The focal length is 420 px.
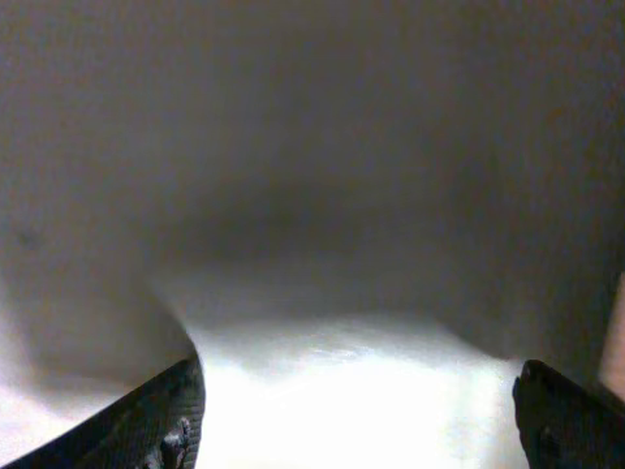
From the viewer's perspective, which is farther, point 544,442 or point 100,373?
point 100,373

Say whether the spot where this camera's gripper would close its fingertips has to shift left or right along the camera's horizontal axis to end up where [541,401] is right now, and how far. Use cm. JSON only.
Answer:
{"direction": "right", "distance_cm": 3.4}

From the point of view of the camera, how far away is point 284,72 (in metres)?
0.082

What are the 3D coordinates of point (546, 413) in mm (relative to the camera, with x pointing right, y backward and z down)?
(43, -73, 33)

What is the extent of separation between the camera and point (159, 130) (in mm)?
86

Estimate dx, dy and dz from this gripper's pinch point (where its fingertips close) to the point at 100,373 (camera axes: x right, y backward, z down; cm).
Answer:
(-5.8, -0.9, -0.1)

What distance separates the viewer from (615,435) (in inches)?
2.33

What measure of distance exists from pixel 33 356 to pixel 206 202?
0.055 metres

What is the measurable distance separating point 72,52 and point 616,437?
0.370 ft

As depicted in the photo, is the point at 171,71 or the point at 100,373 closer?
the point at 171,71

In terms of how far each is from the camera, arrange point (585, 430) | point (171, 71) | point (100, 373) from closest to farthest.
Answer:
point (585, 430)
point (171, 71)
point (100, 373)

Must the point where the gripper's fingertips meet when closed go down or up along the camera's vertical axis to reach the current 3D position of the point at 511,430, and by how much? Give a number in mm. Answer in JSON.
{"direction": "down", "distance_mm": 20}

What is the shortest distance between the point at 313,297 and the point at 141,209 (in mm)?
41

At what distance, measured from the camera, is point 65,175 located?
3.52 inches

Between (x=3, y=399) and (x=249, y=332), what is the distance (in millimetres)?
62

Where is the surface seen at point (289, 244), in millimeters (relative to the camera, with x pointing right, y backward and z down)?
(-5, -93, 2)

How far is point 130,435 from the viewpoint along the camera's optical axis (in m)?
0.075

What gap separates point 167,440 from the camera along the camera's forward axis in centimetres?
8.7

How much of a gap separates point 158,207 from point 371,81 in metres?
0.051

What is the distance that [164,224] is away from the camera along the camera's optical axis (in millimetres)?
92

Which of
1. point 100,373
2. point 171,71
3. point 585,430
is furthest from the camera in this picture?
point 100,373

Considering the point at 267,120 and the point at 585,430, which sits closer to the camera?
the point at 585,430

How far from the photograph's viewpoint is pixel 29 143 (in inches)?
3.44

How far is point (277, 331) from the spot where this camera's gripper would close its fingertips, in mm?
21

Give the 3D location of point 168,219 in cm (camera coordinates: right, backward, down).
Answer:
(-3.0, -9.2, -0.3)

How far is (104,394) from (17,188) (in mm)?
51

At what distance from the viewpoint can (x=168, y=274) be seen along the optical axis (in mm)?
96
